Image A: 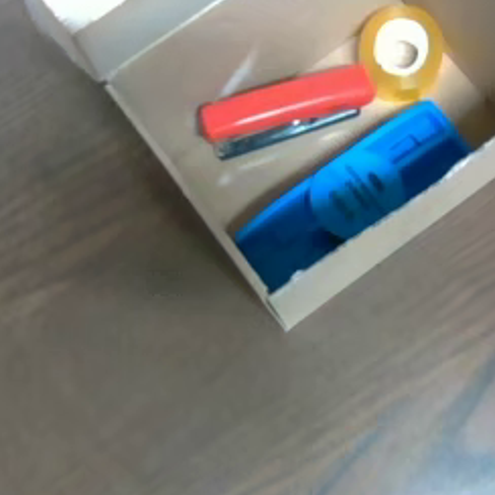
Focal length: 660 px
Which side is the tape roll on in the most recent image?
right
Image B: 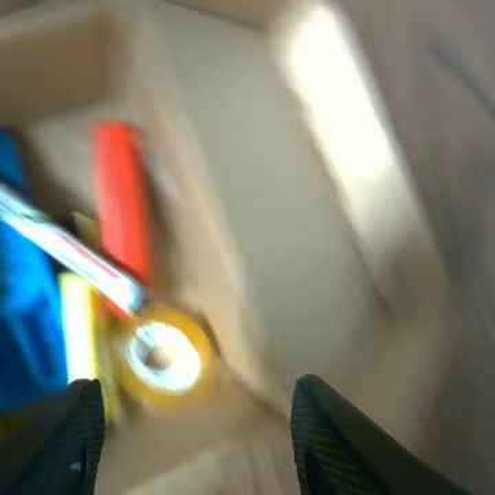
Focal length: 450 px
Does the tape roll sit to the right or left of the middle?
left
